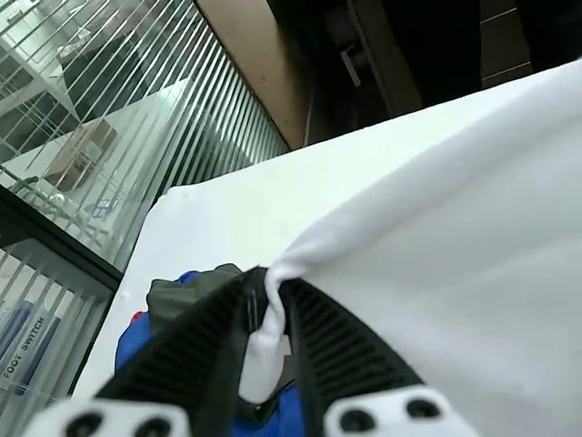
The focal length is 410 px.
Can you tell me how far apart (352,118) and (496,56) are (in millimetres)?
526

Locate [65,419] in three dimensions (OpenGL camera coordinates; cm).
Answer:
(-3.6, -3.4, -6.9)

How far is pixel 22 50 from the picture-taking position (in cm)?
64.0

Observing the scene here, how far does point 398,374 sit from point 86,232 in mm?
666

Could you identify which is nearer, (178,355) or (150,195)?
(178,355)

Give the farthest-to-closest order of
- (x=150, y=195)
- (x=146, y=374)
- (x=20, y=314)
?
(x=150, y=195), (x=20, y=314), (x=146, y=374)

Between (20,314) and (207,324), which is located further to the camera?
(20,314)

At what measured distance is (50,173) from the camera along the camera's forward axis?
63.9 cm

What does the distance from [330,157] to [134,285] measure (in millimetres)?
331

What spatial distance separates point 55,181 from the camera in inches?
25.28

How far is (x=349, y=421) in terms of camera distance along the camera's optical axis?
0.073 meters

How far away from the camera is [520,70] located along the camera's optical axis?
1.221 meters

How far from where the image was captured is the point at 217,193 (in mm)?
635

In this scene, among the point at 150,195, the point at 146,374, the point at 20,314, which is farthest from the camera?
the point at 150,195

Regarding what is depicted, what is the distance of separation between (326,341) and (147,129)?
2.652ft

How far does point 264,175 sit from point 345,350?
53.0 cm

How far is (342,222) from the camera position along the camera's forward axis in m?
0.142

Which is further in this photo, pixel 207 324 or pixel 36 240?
pixel 36 240

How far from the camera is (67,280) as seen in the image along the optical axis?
1.979 feet

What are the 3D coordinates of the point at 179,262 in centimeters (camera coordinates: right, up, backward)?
(-14.3, -6.9, -57.8)

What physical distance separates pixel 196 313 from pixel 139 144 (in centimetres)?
75.9

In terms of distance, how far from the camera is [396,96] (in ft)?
4.618

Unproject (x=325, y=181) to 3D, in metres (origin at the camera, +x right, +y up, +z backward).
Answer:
(0.058, 0.043, -0.558)
